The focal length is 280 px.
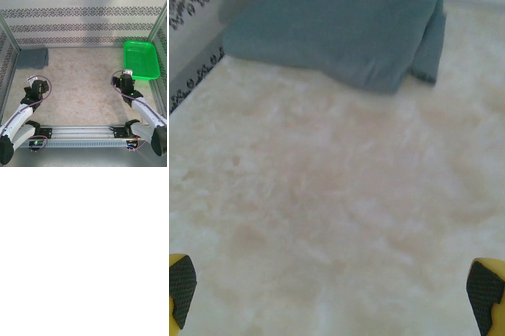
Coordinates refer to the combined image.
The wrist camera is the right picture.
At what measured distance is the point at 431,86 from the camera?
1.086 feet

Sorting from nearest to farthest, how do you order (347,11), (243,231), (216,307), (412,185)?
(216,307) → (243,231) → (412,185) → (347,11)

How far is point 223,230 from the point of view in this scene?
23.8cm

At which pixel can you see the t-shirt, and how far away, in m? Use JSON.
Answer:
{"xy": [340, 36], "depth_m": 0.344}

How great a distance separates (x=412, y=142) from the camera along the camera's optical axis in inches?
11.25

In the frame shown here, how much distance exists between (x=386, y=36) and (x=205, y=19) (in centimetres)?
26.4

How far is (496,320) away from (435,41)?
349 mm

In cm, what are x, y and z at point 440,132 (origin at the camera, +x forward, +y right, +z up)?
(29.2, 10.8, 3.7)

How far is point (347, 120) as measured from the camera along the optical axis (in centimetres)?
30.4

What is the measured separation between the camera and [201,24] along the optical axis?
0.385 m

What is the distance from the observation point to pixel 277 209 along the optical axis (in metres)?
0.248

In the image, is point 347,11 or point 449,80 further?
point 347,11

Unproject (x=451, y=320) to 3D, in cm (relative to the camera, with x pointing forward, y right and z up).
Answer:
(19.8, 8.3, -11.0)

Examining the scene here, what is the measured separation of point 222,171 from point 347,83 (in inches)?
6.77

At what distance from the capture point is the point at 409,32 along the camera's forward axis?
332 millimetres

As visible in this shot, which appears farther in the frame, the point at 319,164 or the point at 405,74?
the point at 405,74

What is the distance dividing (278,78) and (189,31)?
6.06 inches

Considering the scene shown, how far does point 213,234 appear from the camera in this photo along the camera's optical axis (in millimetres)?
236
